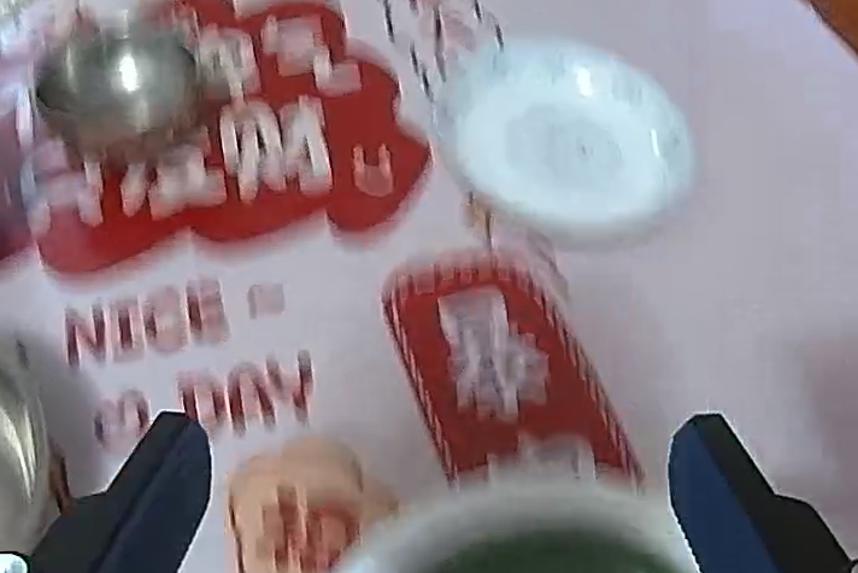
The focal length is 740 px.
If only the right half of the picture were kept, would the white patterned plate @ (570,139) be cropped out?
no
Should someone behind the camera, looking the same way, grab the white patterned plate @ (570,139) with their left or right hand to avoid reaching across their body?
right
